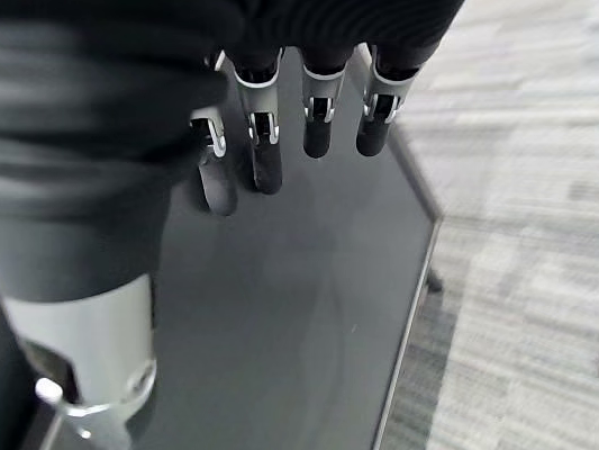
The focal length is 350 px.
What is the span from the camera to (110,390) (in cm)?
6.8

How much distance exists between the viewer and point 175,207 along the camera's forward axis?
0.491ft

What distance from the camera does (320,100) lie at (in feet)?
0.498

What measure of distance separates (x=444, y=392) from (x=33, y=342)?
0.616m

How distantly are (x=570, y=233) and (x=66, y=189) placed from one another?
67.5 cm

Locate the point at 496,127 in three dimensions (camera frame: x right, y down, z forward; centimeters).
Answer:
(36.9, -18.3, 68.9)

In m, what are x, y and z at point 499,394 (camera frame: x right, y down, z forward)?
(0.290, 0.246, 0.524)

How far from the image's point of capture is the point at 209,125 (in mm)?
128

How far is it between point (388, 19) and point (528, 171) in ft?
2.194

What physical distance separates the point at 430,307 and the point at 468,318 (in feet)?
0.195

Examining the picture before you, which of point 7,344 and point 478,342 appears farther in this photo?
point 478,342

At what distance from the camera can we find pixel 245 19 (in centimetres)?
6.4

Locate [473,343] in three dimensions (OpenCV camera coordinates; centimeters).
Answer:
(27.2, 18.6, 56.6)

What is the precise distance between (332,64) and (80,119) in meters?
0.105

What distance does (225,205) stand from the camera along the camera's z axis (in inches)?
6.61

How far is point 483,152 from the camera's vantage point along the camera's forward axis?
682 mm

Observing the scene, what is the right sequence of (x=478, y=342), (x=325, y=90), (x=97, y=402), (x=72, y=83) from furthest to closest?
(x=478, y=342), (x=325, y=90), (x=97, y=402), (x=72, y=83)

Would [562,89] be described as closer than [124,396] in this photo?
No

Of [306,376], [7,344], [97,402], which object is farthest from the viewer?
[306,376]

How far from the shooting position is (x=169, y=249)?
0.491 ft

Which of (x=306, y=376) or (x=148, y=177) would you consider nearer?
(x=148, y=177)

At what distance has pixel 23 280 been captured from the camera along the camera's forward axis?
0.189ft

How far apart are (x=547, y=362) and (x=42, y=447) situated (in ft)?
1.966
